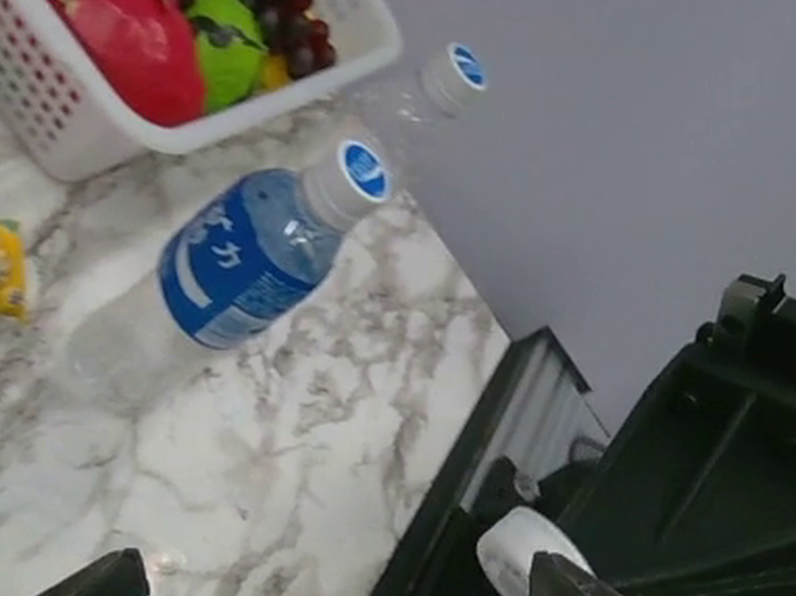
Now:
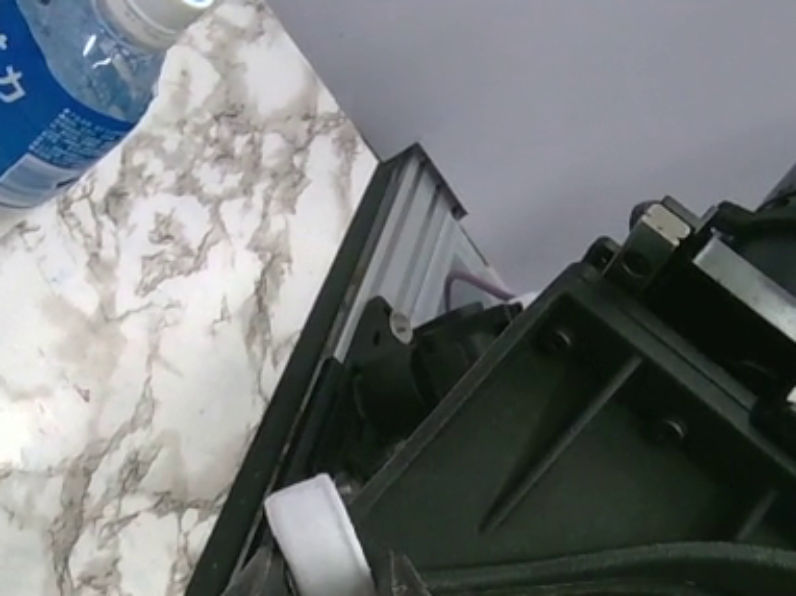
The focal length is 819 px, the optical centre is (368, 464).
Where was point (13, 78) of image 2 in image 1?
[232, 250]
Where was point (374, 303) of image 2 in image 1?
[500, 462]
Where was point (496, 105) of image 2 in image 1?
[620, 294]
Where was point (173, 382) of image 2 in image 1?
[317, 512]
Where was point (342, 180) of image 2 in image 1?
[477, 353]
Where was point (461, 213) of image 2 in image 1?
[585, 389]
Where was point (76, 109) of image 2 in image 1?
[275, 273]
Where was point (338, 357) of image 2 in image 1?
[464, 507]
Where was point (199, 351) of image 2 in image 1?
[341, 487]
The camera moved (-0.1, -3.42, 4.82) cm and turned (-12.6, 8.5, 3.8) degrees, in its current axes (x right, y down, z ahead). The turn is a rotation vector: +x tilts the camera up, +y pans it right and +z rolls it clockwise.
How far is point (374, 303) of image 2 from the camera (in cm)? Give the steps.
Match in image 1: (500, 462)
Lens distortion: small
Corrected for the turn = (500, 462) rotated by (12.6, -8.5, -3.8) degrees = (372, 275)
Parallax in y = 275 - 303 = -28 px
Pixels from centre = 275 - 464 = -189 px
Depth = (focal length × move down - pixels from centre × move ahead) / parallax = (819 × (-3.42) - (-189) × 4.82) / (-28) = (-2800.98 - (-910.98)) / (-28) = -1890 / (-28) = 67.5 cm
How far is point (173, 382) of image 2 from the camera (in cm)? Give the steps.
Match in image 1: (317, 512)
Lens distortion: small
Corrected for the turn = (317, 512) rotated by (12.6, -8.5, -3.8) degrees = (189, 337)
Parallax in y = 337 - 382 = -45 px
Pixels from centre = 337 - 464 = -127 px
Depth = (focal length × move down - pixels from centre × move ahead) / parallax = (819 × (-3.42) - (-127) × 4.82) / (-45) = (-2800.98 - (-612.14)) / (-45) = -2188.84 / (-45) = 48.6 cm
